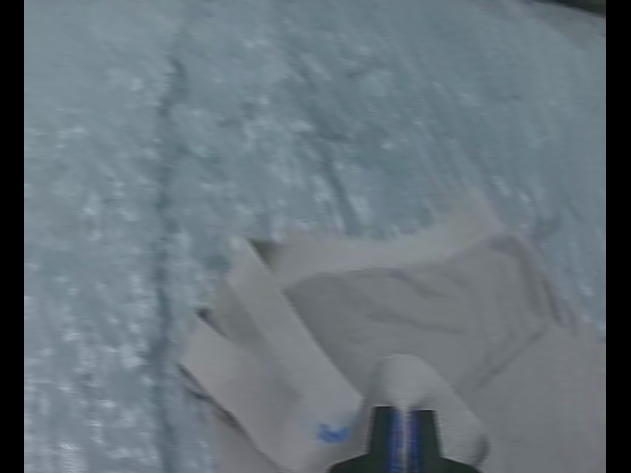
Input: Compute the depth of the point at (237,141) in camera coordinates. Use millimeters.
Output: 323
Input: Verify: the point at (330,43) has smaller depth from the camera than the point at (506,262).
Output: No.
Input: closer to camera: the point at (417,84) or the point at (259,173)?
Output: point at (259,173)
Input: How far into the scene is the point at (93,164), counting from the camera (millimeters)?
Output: 289
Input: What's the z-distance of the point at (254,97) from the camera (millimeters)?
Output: 368
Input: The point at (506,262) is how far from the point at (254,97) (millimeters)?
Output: 228
